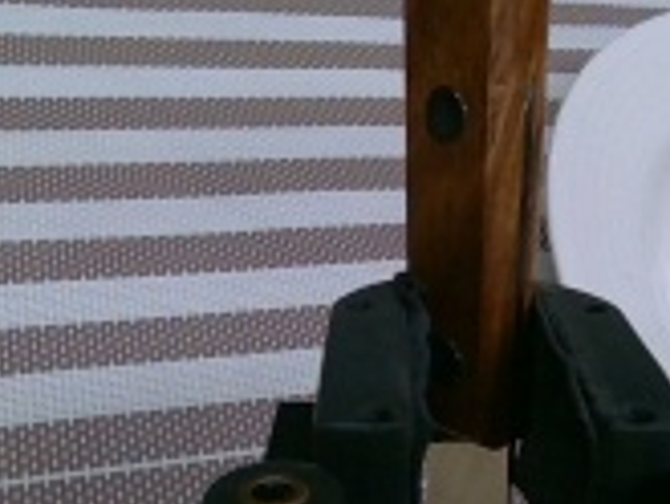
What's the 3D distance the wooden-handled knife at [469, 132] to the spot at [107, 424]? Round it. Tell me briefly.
Estimated: 12 centimeters.

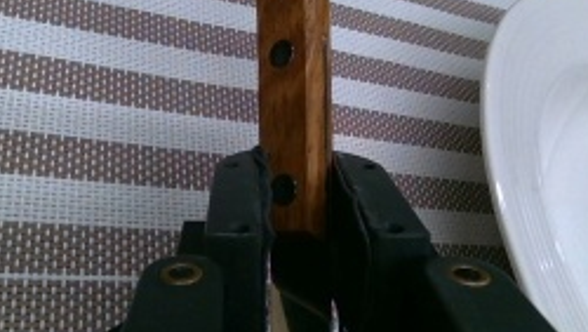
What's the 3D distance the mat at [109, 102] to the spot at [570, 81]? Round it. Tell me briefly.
Estimated: 15 centimeters.

